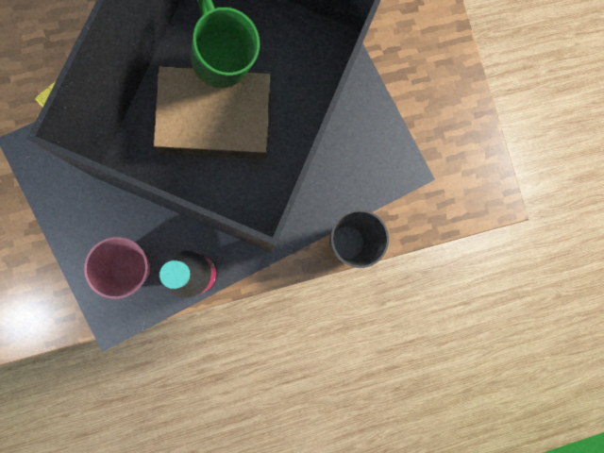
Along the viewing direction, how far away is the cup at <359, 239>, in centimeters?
The cup at <359, 239> sits about 79.6 centimeters away.
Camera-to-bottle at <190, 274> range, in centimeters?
I'd say 56.7 centimeters.
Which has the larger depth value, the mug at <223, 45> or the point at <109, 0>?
The mug at <223, 45> is further away.
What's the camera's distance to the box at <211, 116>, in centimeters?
It's roughly 74.3 centimeters from the lens.
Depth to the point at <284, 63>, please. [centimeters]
Roughly 81.2 centimeters.
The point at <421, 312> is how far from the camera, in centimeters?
171.2 centimeters from the camera.
